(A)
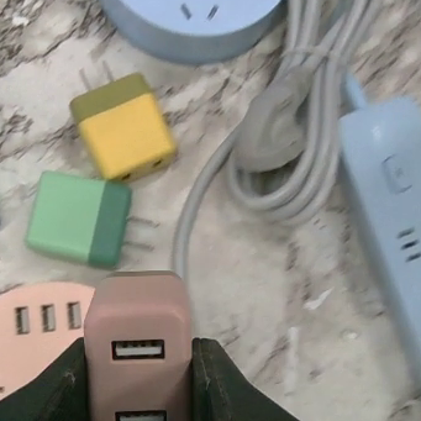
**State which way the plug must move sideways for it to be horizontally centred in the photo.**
right

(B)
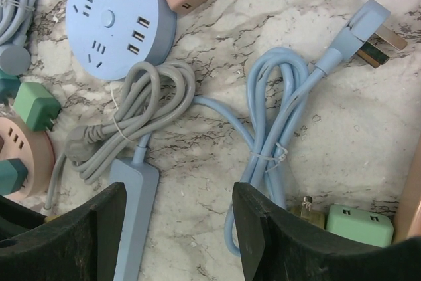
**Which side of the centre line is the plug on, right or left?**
left

